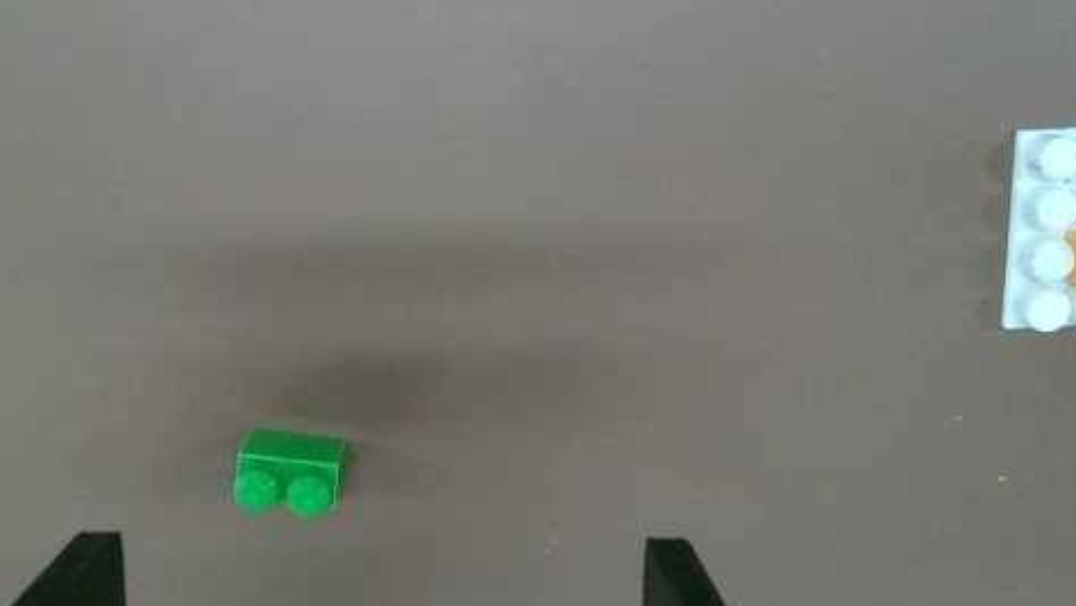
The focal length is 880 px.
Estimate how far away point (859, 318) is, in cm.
55.9
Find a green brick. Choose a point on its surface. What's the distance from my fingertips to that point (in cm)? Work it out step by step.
Where the fingertips would meet: pixel (387, 555), depth ≈ 16.4 cm
Green brick: pixel (291, 468), depth ≈ 53.7 cm
Ahead = object depth − fingertip depth = 53.7 − 16.4 = 37.3 cm
Right of the fingertips ≈ -8.2 cm
Down from the fingertips ≈ 8.8 cm
Distance = √(ahead² + right² + down²) = √(37.3² + (-8.2)² + 8.8²) = 39.2 cm
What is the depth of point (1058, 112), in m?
0.53
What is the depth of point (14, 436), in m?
0.57
